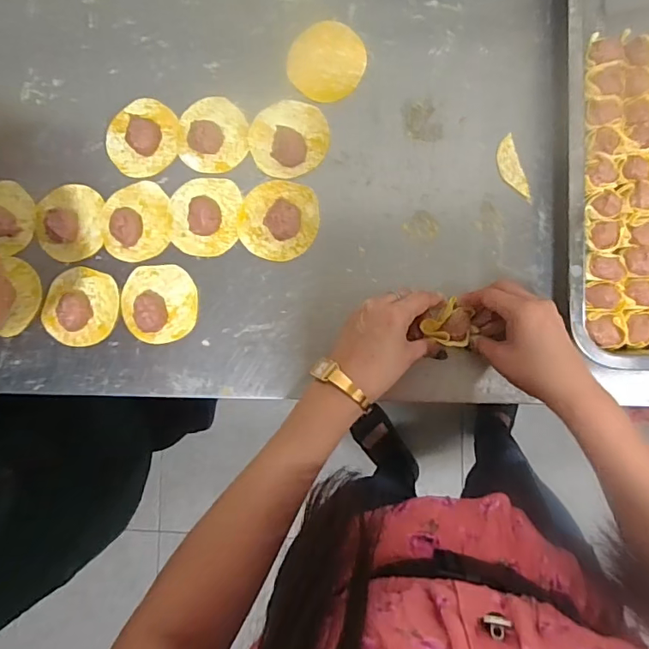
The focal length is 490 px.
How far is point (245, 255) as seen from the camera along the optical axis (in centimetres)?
49.8

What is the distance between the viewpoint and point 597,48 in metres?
0.430

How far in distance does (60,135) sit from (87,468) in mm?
398

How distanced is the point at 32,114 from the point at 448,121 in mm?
452

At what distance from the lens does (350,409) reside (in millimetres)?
396

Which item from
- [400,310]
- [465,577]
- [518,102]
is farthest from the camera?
[518,102]

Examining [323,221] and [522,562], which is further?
[323,221]

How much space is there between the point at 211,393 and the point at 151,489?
0.907 metres

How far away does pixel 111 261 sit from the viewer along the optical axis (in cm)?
51.4

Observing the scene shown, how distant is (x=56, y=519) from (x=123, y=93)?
482mm

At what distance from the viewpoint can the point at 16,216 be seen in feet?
1.730

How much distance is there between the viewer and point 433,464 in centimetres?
126.6

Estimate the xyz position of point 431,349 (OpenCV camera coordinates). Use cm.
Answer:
(9.8, 2.1, 44.6)

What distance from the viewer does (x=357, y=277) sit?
0.487 m

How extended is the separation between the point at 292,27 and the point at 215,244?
0.794ft

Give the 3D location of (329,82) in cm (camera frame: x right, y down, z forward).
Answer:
(0.5, -25.0, 48.6)

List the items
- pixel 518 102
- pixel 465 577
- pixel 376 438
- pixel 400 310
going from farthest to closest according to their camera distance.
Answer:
pixel 376 438 → pixel 518 102 → pixel 400 310 → pixel 465 577

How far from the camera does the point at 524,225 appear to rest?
46.7cm

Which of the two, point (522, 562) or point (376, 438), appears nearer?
point (522, 562)

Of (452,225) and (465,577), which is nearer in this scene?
(465,577)

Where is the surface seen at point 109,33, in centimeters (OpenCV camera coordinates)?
(-23.9, -32.4, 52.2)

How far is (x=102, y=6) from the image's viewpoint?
0.523 metres

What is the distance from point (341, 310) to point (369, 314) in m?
0.088
